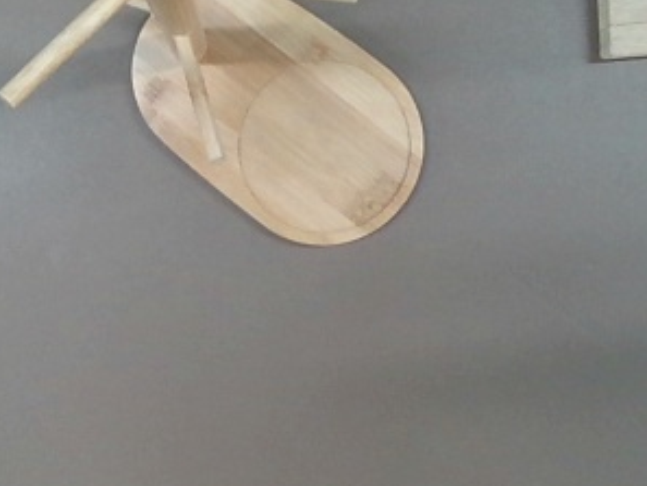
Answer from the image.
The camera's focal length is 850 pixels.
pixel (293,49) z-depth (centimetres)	59.1
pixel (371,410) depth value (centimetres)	62.2
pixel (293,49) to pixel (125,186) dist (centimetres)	15.1
